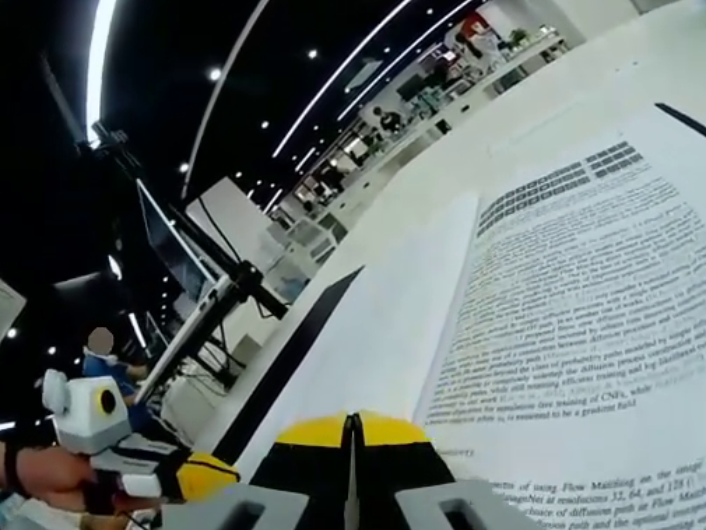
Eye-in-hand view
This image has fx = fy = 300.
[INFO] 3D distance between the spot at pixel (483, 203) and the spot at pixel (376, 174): 248.5 centimetres
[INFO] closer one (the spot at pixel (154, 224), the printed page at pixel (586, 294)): The printed page at pixel (586, 294)
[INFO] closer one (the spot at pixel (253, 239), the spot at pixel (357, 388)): The spot at pixel (357, 388)
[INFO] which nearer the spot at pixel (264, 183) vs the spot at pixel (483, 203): The spot at pixel (483, 203)
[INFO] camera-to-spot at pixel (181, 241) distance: 43.1 centimetres
